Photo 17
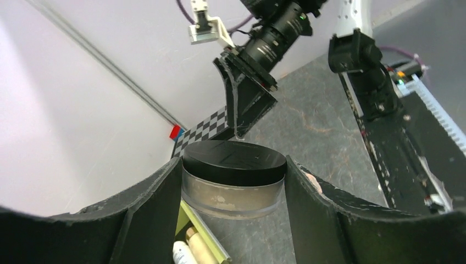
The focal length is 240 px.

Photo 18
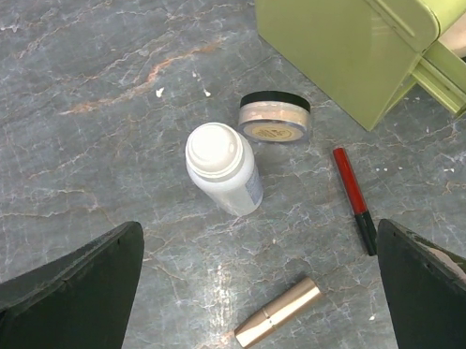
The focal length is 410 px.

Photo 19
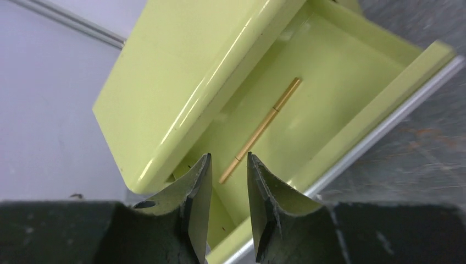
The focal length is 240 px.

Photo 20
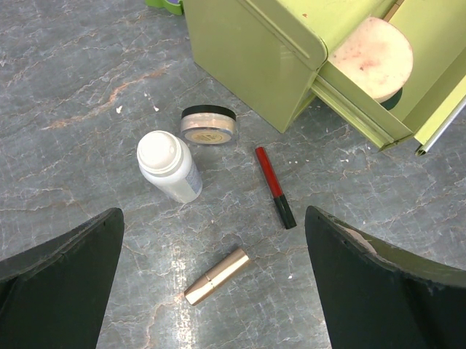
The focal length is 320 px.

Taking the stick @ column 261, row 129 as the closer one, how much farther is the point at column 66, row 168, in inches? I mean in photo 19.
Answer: About 12.9 inches
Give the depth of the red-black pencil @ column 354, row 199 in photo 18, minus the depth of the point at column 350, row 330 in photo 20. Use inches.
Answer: 9.8 inches
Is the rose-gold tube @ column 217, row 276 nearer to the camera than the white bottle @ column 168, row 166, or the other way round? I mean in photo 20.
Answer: The white bottle
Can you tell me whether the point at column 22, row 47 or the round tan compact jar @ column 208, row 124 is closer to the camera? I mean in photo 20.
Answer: The round tan compact jar @ column 208, row 124
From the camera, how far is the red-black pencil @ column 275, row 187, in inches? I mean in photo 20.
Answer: About 14.3 inches
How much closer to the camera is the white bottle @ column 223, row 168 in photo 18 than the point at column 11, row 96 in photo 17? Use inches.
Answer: 16.5 inches
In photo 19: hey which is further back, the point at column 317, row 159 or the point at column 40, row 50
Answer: The point at column 40, row 50
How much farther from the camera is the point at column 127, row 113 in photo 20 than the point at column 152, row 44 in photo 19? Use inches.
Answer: 5.9 inches
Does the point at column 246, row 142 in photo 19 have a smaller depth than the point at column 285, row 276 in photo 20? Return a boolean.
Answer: True
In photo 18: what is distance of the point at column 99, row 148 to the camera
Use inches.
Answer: About 15.8 inches
